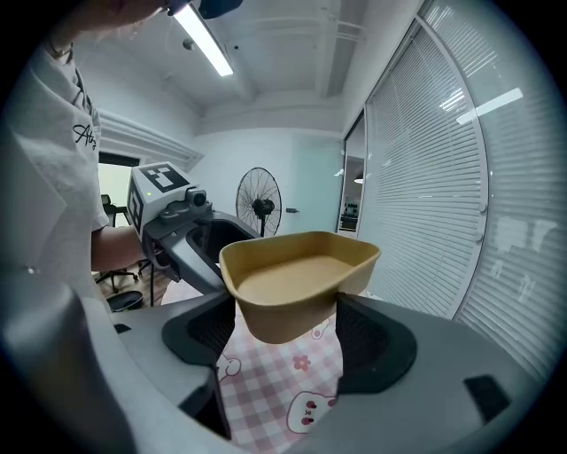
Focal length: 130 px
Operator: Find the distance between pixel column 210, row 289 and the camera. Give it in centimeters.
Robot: About 10.0 centimeters from the camera.
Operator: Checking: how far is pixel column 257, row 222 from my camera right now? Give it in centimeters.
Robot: Approximately 144.3 centimeters.
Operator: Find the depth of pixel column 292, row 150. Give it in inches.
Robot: Its depth is about 82.3 inches.
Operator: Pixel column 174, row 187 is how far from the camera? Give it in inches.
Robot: That's 5.4 inches.
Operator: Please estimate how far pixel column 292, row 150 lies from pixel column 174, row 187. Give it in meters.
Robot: Looks like 2.337 meters.
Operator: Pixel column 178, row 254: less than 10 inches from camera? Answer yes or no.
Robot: yes
